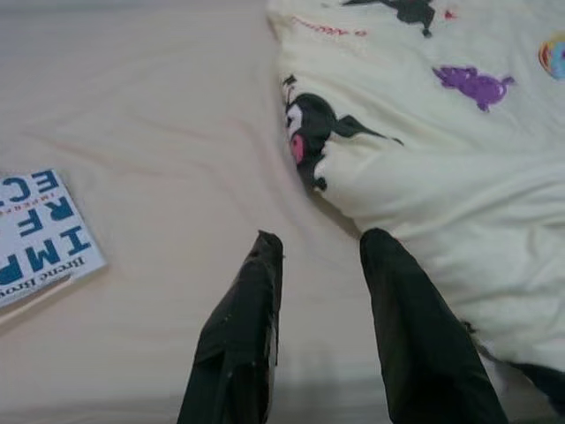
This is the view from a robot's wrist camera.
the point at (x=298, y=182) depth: 0.479 m
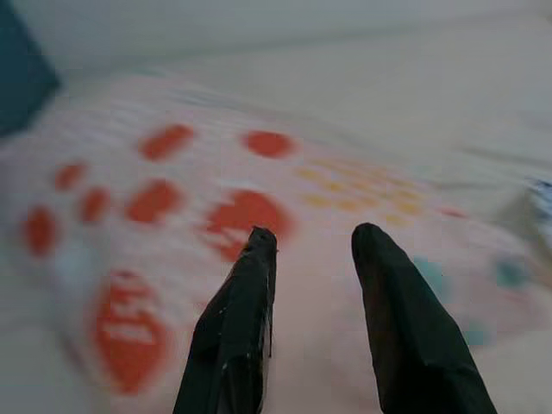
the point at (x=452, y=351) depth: 0.062 m
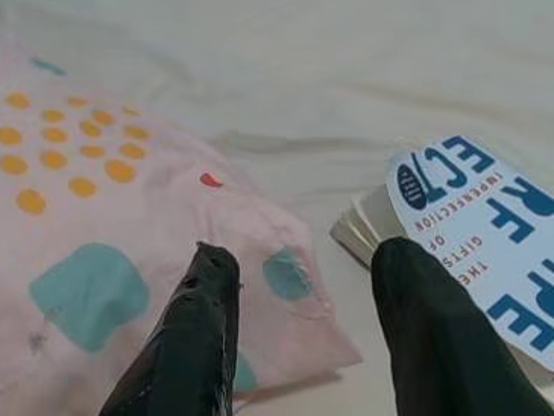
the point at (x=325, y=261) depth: 0.457 m
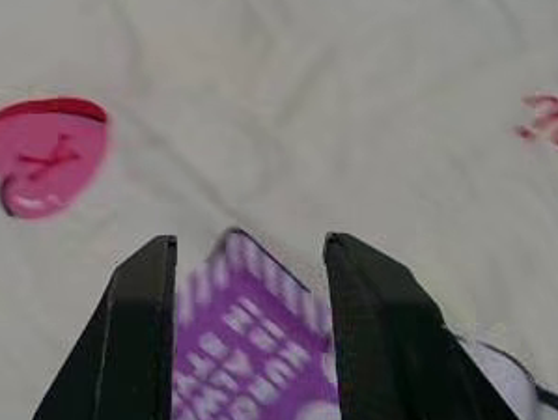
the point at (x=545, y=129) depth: 0.398 m
